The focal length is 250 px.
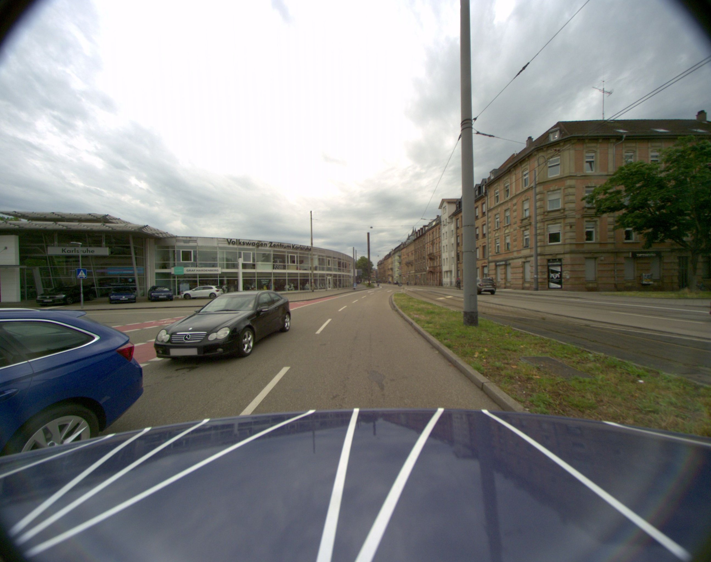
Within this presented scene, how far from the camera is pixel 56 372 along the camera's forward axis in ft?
6.95

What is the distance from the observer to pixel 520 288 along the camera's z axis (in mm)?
30202

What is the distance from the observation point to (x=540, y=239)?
1054 inches

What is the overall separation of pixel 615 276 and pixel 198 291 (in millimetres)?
43317

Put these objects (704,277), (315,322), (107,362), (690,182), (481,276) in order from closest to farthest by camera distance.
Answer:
(107,362)
(315,322)
(690,182)
(704,277)
(481,276)

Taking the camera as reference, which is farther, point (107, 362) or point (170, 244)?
point (170, 244)

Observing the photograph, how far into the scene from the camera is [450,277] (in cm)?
5277

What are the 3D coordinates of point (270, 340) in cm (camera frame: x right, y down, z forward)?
(-264, 172, 759)

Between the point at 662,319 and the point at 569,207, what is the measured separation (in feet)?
66.1

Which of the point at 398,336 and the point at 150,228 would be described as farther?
the point at 150,228

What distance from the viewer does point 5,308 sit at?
20957mm

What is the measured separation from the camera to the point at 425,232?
229 feet

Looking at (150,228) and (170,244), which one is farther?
(170,244)

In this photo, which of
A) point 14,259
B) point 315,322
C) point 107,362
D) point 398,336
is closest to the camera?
point 107,362

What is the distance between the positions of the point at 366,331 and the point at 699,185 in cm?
2569

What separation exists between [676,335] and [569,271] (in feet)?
73.4

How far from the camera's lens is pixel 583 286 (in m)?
25.2

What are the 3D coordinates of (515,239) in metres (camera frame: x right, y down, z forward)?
(18.08, -5.08, 28.45)

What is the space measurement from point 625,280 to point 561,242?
747cm

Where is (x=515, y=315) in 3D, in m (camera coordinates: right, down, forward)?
(7.11, 1.41, 11.16)

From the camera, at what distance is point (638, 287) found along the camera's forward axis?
2535 centimetres

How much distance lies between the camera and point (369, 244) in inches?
2266

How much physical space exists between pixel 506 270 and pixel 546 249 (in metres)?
7.12
